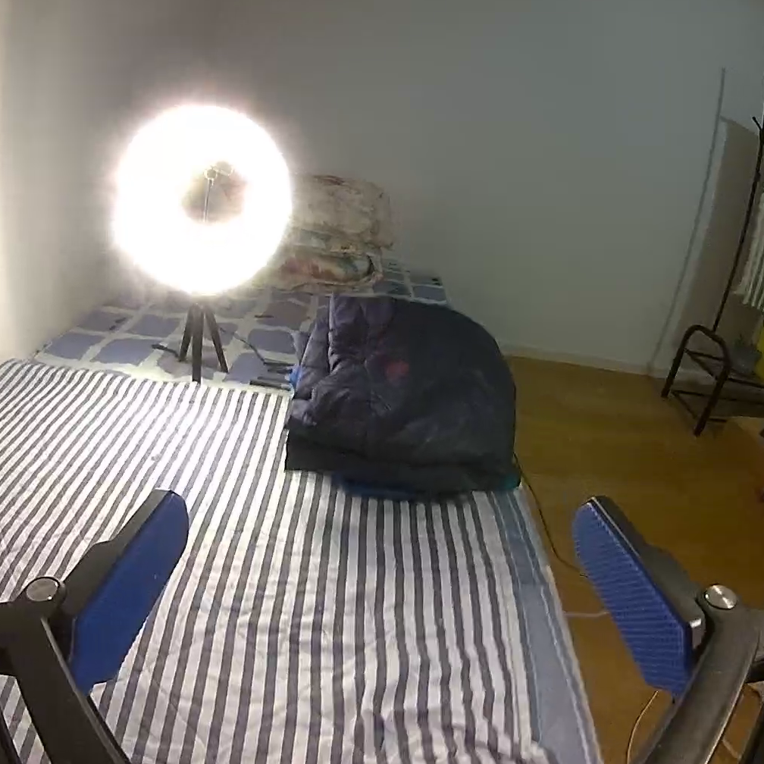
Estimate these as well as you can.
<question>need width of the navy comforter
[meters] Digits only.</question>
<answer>0.277</answer>
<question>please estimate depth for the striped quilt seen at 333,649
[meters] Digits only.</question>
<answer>0.378</answer>
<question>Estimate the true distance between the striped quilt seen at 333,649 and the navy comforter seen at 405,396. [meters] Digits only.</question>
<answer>0.303</answer>
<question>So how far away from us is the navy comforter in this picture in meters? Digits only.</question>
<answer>0.563</answer>
